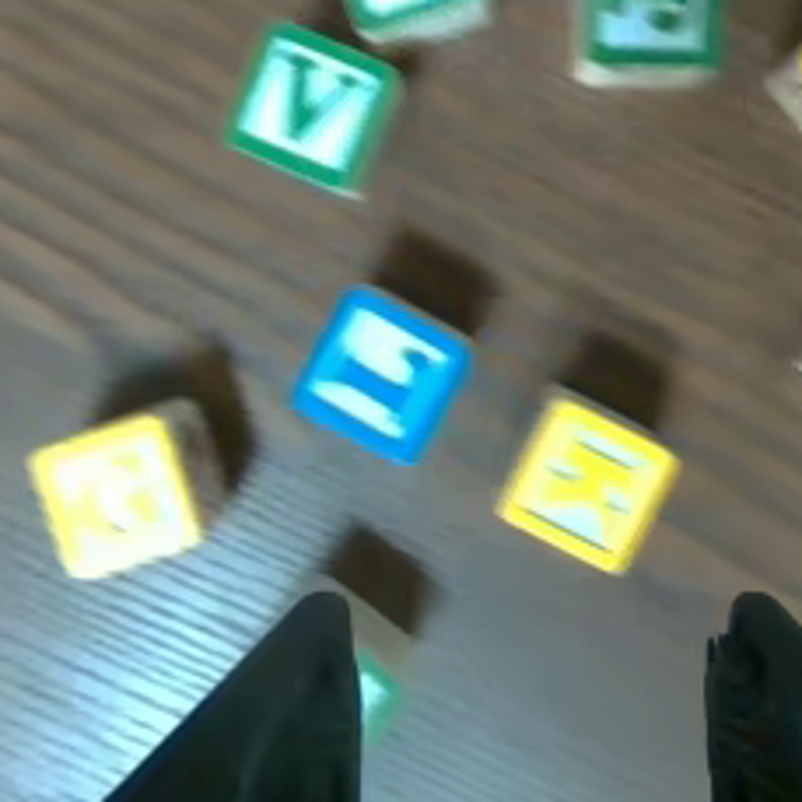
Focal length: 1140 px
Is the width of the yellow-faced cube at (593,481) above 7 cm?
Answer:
No
